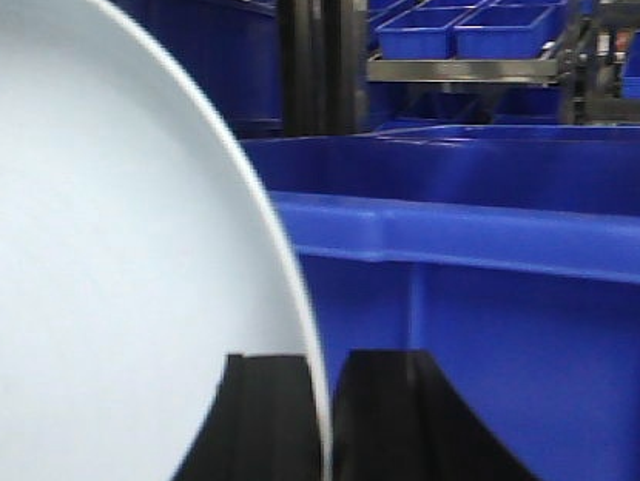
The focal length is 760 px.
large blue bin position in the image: (554, 270)
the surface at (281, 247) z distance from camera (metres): 0.136
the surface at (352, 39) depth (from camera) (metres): 1.052
